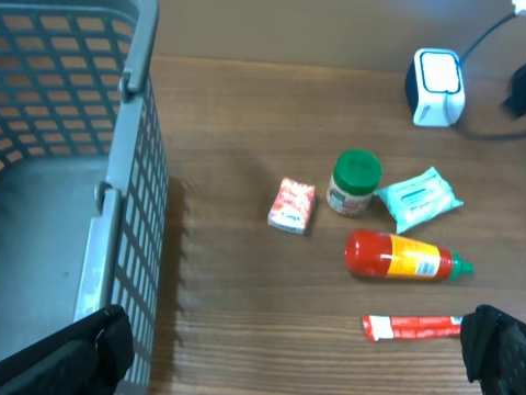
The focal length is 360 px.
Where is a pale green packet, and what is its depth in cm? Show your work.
Pixel: (419, 198)
Endpoints: (410, 178), (428, 219)
Apparent size = sqrt((428 - 410)^2 + (219 - 178)^2) = 45 px
Physical size ≈ 7.0 cm
Depth = focal length * physical size / apparent size = 360 * 7.0 / 45 = 56.0 cm
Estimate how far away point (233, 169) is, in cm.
57.4
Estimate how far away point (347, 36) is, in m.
0.683
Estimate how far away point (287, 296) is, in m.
0.472
